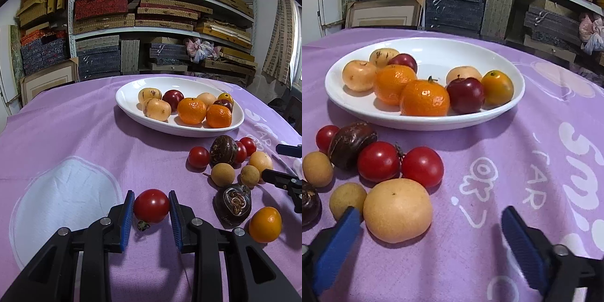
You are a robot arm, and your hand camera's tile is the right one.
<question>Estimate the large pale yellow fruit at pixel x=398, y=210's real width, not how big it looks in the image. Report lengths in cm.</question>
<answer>roughly 4.2 cm</answer>
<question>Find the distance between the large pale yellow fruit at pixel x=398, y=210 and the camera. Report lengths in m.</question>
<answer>0.110 m.</answer>
